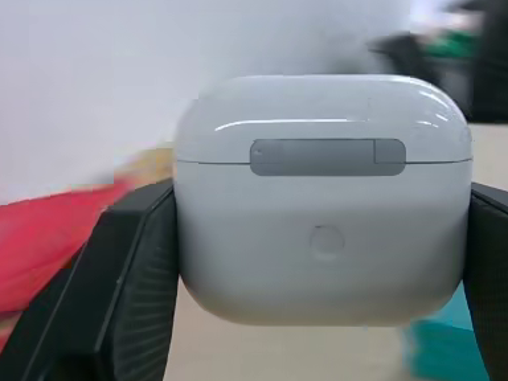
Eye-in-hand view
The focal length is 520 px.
### Jaw opening for the white case at (316, 222)?
5 centimetres.

### If I'm looking through this camera, how far away is the white case at (316, 222)?
9 centimetres.

